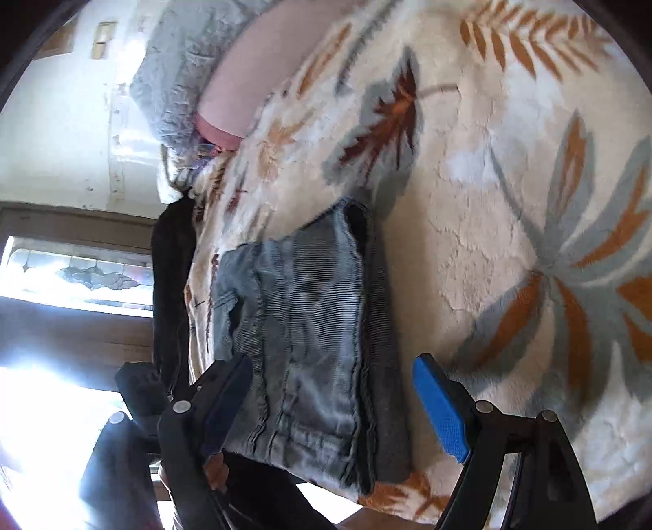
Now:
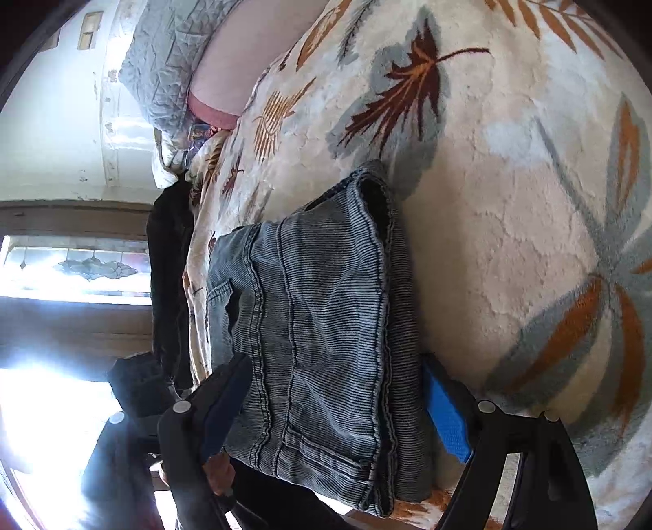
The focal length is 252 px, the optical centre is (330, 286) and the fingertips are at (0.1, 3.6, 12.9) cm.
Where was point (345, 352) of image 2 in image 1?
[331, 345]
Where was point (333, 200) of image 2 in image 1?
[324, 222]
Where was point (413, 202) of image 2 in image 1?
[389, 222]
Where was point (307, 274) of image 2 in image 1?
[302, 282]
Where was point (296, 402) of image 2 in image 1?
[290, 392]
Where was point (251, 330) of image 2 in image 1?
[252, 332]
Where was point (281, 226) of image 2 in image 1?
[282, 242]
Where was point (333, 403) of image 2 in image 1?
[321, 389]
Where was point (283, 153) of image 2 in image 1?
[284, 178]
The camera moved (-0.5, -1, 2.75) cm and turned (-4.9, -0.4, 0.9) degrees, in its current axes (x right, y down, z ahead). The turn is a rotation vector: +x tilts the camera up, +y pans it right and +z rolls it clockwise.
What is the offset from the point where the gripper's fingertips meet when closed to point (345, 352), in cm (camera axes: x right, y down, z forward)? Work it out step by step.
Same point in image 1: (331, 345)
Lens distortion: small
With the camera's turn undone = (331, 345) rotated by (4.9, 0.4, -0.9) degrees = (333, 323)
Parallax in y = 323 - 352 = -29 px
Pixels from centre = 323 - 286 = 37 px
Depth = (focal length * move down - pixels from centre * move ahead) / parallax = (252 * (-1) - 37 * 2.75) / (-29) = (-252 - 101.75) / (-29) = -353.75 / (-29) = 12.2 cm
Right of the camera = (x - centre x) * depth / focal length = (345 - 330) * 12.2 / 252 = 0.7 cm
Down from the camera = (y - centre y) * depth / focal length = (352 - 286) * 12.2 / 252 = 3.2 cm
Offset = (right, down, depth) - fingertips = (0.7, 3.2, 12.2) - (0.1, 3.6, 12.9) = (0.6, -0.4, -0.7) cm
Between the fingers? yes
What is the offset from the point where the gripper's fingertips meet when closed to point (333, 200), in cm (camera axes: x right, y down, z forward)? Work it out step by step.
Same point in image 1: (324, 222)
Lens distortion: small
With the camera's turn undone = (324, 222) rotated by (4.9, 0.4, -0.9) degrees = (324, 199)
Parallax in x = 324 - 333 = -9 px, too small to triangulate
Depth by eye: about 12.8 cm
Right of the camera = (x - centre x) * depth / focal length = (333 - 330) * 12.8 / 252 = 0.2 cm
Down from the camera = (y - centre y) * depth / focal length = (200 - 286) * 12.8 / 252 = -4.4 cm
Offset = (right, down, depth) - fingertips = (0.2, -4.4, 12.8) - (0.1, 3.6, 12.9) = (0.1, -8.0, -0.1) cm
Between the fingers? no
